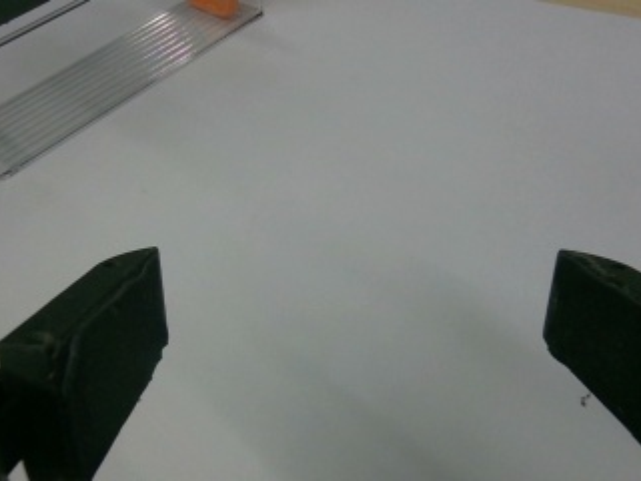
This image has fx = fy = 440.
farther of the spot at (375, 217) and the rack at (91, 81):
the rack at (91, 81)
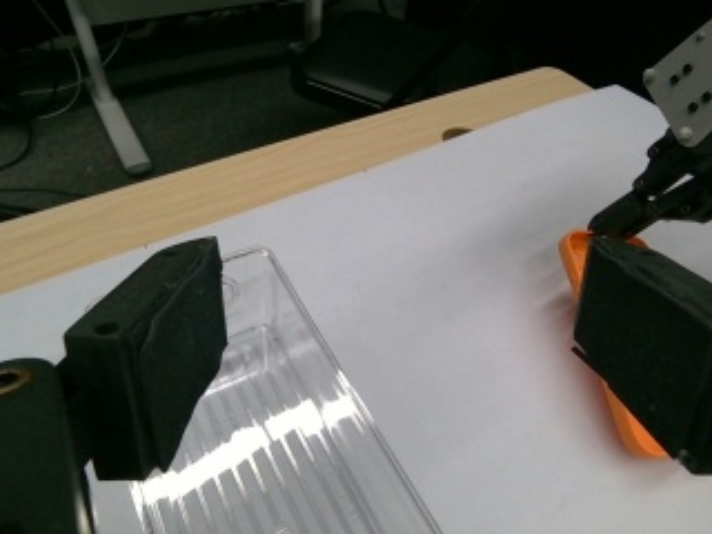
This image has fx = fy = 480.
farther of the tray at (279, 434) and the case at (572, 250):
the case
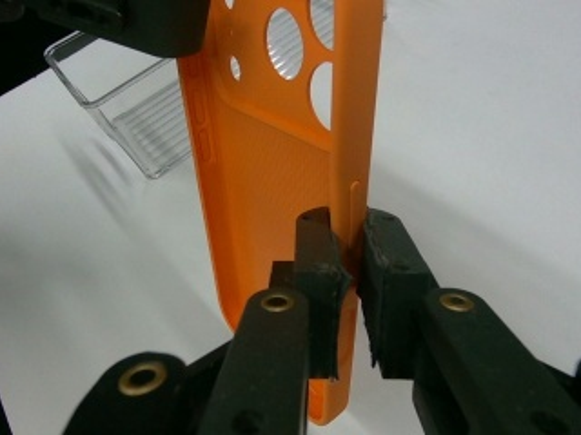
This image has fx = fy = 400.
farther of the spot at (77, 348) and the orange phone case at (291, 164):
the spot at (77, 348)
